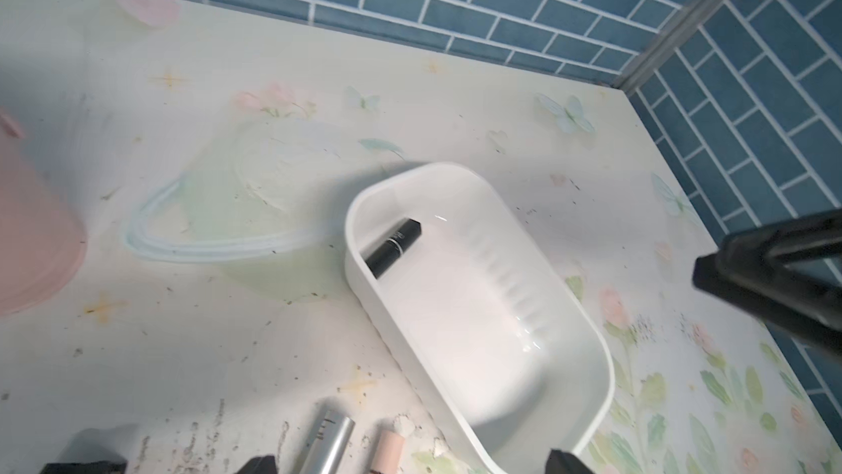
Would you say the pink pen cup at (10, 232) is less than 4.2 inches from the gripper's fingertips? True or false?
False
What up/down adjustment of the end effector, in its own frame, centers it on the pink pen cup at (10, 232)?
Up: 0.9 inches
